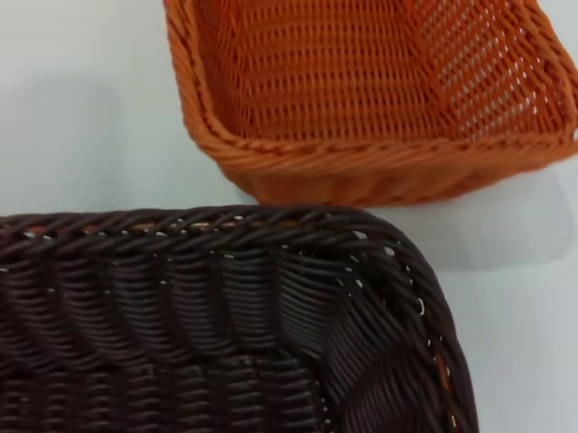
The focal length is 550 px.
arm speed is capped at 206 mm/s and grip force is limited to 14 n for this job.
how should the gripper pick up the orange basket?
pinch it gently by the rim and lift it slowly so the weave doesn't get bent.
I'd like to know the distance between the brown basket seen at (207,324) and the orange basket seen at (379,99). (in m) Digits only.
0.184
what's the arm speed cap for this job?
206 mm/s
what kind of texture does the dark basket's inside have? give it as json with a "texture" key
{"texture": "woven"}
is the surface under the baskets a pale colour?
yes, it's pale
